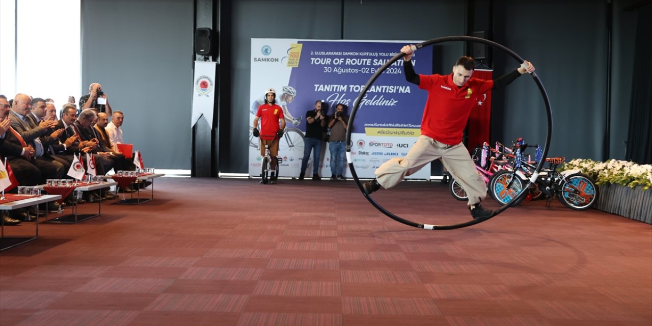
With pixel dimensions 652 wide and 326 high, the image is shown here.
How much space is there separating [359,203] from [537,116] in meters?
6.90

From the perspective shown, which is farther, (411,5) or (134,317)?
(411,5)

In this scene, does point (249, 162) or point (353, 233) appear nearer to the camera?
point (353, 233)

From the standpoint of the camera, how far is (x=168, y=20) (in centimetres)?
1289

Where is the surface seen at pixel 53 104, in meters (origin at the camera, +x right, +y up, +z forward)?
(-3.65, 0.79, 7.36)

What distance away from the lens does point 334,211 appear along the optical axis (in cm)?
695

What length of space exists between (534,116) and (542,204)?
501 centimetres

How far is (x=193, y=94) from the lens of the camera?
12445 mm

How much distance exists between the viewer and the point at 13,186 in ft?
15.3

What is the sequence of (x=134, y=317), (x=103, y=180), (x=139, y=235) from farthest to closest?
(x=103, y=180) → (x=139, y=235) → (x=134, y=317)

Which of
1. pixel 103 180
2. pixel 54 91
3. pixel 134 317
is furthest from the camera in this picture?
pixel 54 91

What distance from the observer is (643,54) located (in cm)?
1185

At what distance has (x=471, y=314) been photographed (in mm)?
2789

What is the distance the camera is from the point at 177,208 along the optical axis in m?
6.91

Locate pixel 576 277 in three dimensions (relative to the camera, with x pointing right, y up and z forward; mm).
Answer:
(1663, -761, 3646)

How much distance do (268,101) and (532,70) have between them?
6752mm

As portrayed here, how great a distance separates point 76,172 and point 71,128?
1664 mm

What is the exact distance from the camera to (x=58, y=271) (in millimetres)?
3516

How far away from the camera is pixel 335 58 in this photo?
40.5 feet

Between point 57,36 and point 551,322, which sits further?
point 57,36

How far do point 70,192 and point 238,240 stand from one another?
1.81 metres

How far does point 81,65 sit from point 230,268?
35.6 feet

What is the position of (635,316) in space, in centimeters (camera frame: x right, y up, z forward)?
(158, -78, 281)
